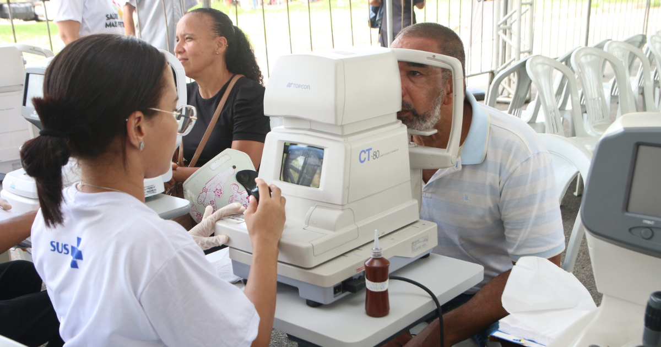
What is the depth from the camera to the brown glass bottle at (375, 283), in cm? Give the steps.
Edges: (377, 248), (378, 318)
Real size across the line of sight ≈ 15.1 cm
Size in the image = √((378 − 377)² + (318 − 248)²) = 70 px
Focal length ≈ 530 px
Distance from the camera = focal length × real size / size in the image = 530 × 15.1 / 70 = 114.3 cm
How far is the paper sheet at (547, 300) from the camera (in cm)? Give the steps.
Edges: (508, 278), (596, 308)
Real size across the line of sight ≈ 15.4 cm
Size in the image = √((596 − 508)² + (308 − 278)²) = 93 px
Distance from the camera = focal length × real size / size in the image = 530 × 15.4 / 93 = 87.8 cm
